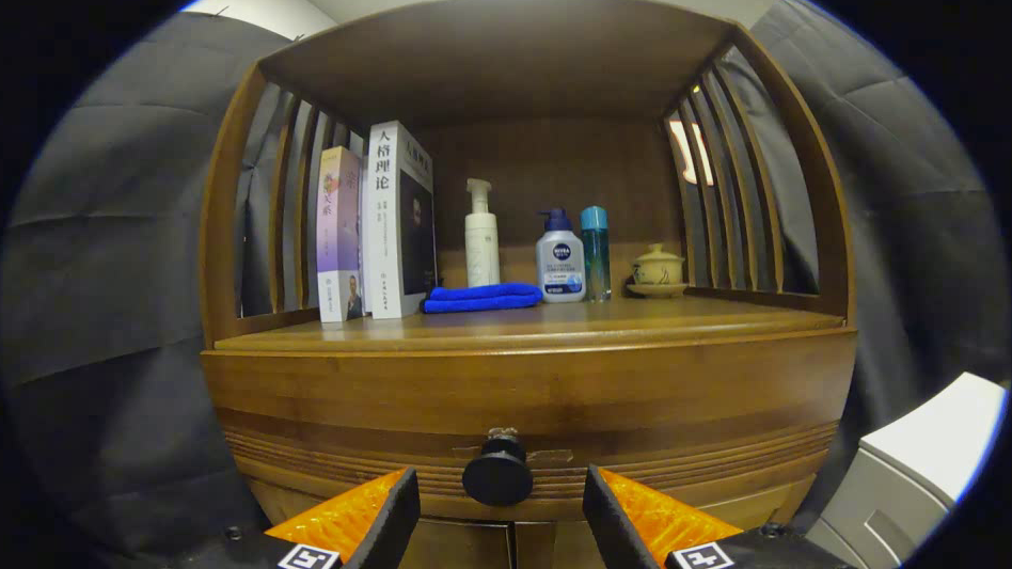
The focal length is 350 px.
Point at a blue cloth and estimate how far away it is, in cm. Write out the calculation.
Position in the image: (501, 296)
Edge pixels: (423, 301), (541, 294)
Size in pixels = √((541 − 423)² + (301 − 294)²) = 118 px
True size ≈ 13.3 cm
Depth = focal length × true size ÷ size in pixels = 350 × 13.3 ÷ 118 = 39.4 cm
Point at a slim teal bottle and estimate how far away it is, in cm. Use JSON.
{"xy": [596, 216], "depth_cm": 42.4}
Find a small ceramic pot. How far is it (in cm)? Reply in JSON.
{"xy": [657, 269], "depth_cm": 43.0}
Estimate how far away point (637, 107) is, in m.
0.434
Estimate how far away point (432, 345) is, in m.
0.213
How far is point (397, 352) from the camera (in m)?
0.213
